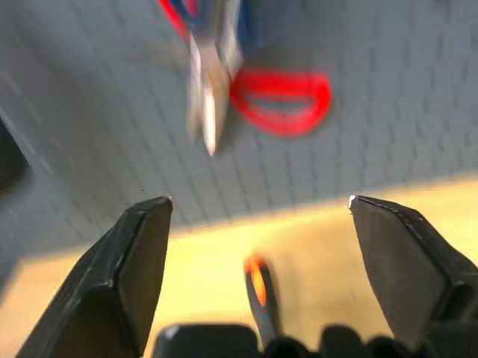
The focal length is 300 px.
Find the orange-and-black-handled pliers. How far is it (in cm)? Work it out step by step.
Position in the image: (261, 294)
Edges: (249, 303), (275, 298)
Size in pixels = sqrt((275 - 249)**2 + (303 - 298)**2) = 26 px
Real size ~ 2.3 cm
Depth = focal length * real size / size in pixels = 300 * 2.3 / 26 = 26.5 cm
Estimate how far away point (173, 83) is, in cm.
22.7
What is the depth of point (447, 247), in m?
0.068
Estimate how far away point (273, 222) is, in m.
0.313
